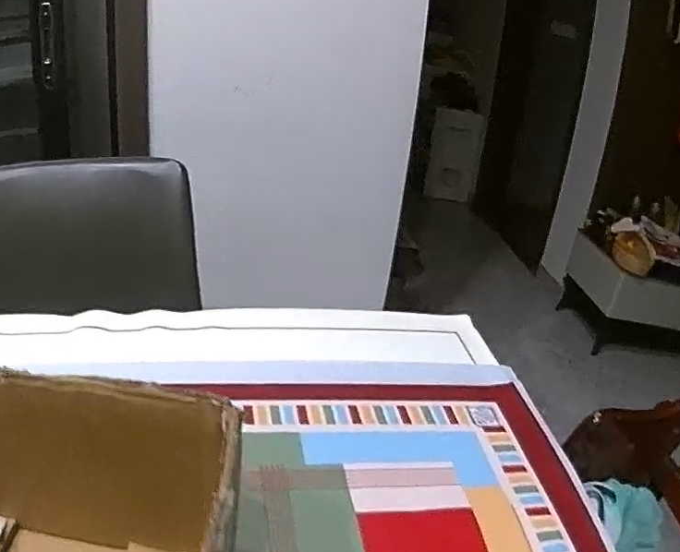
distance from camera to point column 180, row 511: 0.32 meters
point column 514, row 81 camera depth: 3.13 meters
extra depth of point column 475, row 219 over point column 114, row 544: 3.09 meters
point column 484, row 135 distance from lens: 3.43 meters
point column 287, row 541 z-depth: 0.38 meters
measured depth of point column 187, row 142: 1.25 meters
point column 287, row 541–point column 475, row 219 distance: 3.21 meters
